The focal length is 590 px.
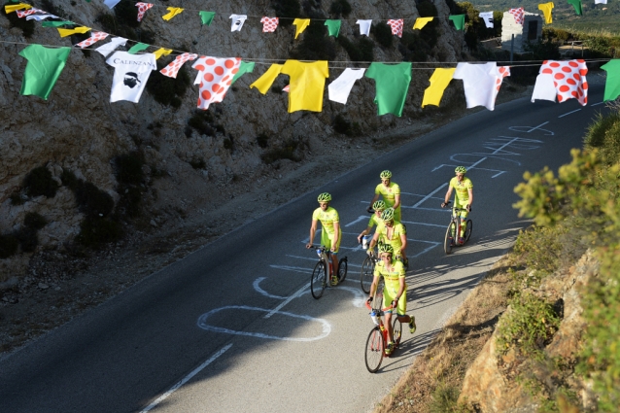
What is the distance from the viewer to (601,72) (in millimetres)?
43531

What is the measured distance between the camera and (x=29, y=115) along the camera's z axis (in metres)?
15.8

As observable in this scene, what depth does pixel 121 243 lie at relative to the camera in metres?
16.0

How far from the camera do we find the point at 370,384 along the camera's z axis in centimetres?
937

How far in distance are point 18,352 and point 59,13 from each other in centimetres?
1208

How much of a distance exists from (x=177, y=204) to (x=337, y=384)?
406 inches

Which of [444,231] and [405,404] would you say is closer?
[405,404]

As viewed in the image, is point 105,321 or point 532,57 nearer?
point 105,321

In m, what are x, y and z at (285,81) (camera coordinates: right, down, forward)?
(-1.07, -5.42, 25.48)

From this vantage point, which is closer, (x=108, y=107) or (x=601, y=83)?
(x=108, y=107)

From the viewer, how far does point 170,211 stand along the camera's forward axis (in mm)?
17844

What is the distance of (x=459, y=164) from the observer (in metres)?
21.8

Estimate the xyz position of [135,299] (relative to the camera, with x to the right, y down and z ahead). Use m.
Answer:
(-3.80, 2.03, 12.84)

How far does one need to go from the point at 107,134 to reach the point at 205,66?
22.5 ft

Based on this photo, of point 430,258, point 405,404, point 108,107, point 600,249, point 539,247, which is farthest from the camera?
point 108,107

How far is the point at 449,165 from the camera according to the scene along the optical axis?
21781 mm

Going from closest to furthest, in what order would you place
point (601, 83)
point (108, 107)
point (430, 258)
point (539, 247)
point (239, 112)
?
1. point (539, 247)
2. point (430, 258)
3. point (108, 107)
4. point (239, 112)
5. point (601, 83)

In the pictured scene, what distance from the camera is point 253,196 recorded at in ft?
64.2

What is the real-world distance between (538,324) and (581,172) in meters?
2.87

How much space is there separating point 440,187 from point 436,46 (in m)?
18.5

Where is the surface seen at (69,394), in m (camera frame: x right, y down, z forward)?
(-3.88, 3.02, 9.49)

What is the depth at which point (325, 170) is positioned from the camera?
2203cm

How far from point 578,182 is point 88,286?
1158cm
